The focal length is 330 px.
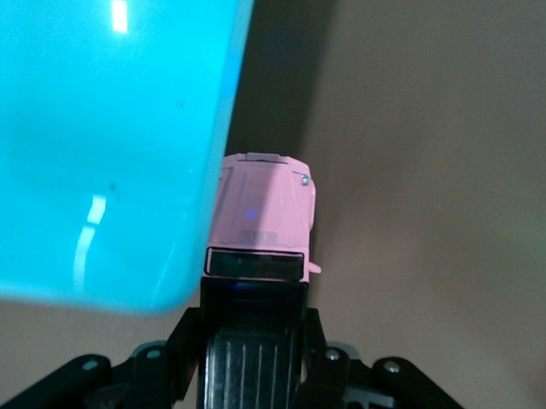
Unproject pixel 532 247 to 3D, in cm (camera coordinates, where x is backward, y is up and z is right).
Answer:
(-22.4, -2.9, 17.6)

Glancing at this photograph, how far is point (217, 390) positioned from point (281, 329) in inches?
1.37

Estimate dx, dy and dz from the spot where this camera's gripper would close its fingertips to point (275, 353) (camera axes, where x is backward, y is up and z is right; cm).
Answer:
(3.5, 0.2, 1.1)

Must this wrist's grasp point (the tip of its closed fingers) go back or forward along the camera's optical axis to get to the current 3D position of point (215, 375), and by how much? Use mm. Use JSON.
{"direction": "back", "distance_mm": 35}

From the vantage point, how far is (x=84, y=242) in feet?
0.671

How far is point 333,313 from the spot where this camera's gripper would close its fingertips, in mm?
68

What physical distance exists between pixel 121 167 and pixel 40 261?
0.242 feet

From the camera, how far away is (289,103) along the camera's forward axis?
18.1cm

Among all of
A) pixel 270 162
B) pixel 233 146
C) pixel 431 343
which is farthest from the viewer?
pixel 431 343

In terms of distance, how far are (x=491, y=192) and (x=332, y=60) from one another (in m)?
0.134

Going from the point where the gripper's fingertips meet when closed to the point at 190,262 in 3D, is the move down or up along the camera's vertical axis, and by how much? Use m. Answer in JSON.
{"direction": "up", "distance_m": 0.026}

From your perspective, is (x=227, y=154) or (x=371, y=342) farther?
(x=371, y=342)

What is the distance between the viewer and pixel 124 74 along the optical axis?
200 millimetres

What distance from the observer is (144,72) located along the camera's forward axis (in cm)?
21.0

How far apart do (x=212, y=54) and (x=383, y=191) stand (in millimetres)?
132

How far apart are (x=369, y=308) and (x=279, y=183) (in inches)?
4.78

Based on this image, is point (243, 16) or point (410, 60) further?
point (410, 60)

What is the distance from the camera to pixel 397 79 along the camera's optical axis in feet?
0.619

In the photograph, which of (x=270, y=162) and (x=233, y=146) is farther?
(x=233, y=146)

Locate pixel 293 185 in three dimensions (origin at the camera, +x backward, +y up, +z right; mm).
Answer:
(-143, 9, 8)

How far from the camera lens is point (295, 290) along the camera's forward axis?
0.427ft

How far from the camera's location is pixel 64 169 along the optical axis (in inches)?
8.55

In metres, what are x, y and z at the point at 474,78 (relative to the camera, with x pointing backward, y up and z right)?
(-0.195, 0.076, 0.119)

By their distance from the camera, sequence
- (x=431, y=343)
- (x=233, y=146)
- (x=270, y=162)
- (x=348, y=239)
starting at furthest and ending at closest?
(x=431, y=343), (x=348, y=239), (x=233, y=146), (x=270, y=162)

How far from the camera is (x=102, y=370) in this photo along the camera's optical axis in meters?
0.107

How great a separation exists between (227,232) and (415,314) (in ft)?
0.510

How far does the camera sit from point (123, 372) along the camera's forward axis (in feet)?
0.365
